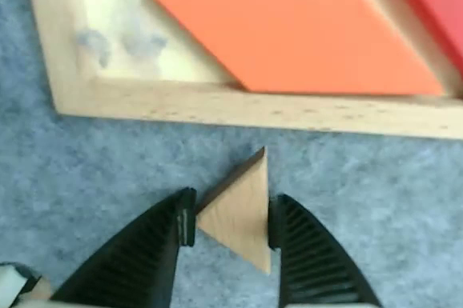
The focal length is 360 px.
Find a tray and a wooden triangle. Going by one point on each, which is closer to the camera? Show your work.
Tray: at (200, 102), depth ≈ 8.6 cm
Wooden triangle: at (247, 221), depth ≈ 10.6 cm
Compare the depths: 8.6 < 10.6
Closer to the camera: tray
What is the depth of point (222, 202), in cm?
10.4
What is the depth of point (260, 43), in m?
0.081
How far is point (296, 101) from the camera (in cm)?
8.4
